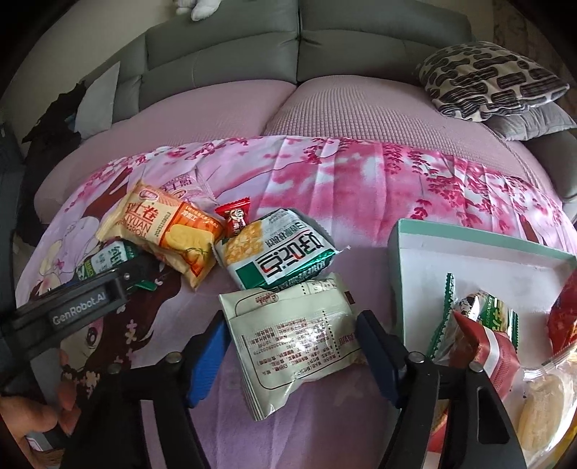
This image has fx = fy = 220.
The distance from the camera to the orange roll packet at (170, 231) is 14 centimetres.
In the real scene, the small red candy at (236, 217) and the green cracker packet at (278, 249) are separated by 5 centimetres, point to point.
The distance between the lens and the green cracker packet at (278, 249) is 13 centimetres.
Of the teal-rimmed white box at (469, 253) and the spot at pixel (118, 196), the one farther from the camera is the spot at pixel (118, 196).
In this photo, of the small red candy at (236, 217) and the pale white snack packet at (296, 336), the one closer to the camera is the pale white snack packet.
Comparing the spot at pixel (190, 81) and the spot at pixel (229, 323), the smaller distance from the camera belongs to the spot at pixel (229, 323).
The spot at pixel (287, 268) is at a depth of 13 centimetres.
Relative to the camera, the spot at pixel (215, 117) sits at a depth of 39 centimetres.
